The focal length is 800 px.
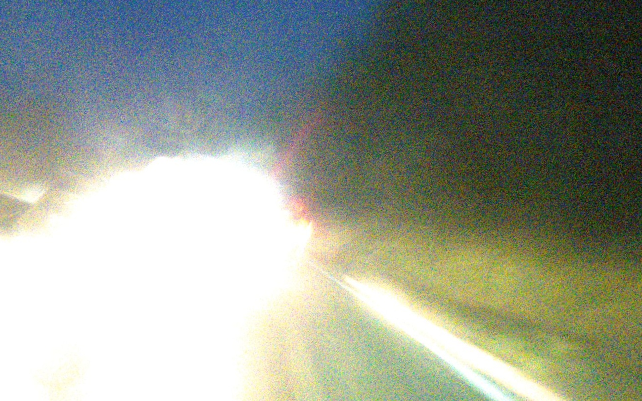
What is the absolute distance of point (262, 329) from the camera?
1106 cm

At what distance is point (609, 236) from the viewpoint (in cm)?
1310

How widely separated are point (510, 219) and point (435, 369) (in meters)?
12.0

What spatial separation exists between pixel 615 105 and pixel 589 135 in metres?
0.94

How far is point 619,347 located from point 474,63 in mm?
15934

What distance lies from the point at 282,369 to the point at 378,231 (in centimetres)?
2709

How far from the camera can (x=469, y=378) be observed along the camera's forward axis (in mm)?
8272

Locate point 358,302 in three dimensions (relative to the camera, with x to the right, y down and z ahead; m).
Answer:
(0.71, 1.84, 15.10)

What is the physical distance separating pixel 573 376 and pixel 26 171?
7.94 m

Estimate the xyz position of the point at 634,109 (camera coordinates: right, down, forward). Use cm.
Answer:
(650, -179, 1693)

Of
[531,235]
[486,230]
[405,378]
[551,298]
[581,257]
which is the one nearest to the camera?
[405,378]

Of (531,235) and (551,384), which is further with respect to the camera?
(531,235)

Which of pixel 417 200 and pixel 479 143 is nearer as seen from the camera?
pixel 479 143

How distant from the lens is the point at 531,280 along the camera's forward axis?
12879mm

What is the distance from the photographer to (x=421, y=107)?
32960mm

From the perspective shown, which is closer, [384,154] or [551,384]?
[551,384]

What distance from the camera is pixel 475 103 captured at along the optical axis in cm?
2547

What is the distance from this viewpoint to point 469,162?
27179mm

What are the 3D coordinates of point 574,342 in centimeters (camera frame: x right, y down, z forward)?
(266, 142, 850)

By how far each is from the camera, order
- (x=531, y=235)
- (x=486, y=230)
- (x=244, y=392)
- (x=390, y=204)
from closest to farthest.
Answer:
(x=244, y=392)
(x=531, y=235)
(x=486, y=230)
(x=390, y=204)

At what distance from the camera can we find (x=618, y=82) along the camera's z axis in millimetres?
16520

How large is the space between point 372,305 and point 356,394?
7745 millimetres

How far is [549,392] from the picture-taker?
23.2 ft
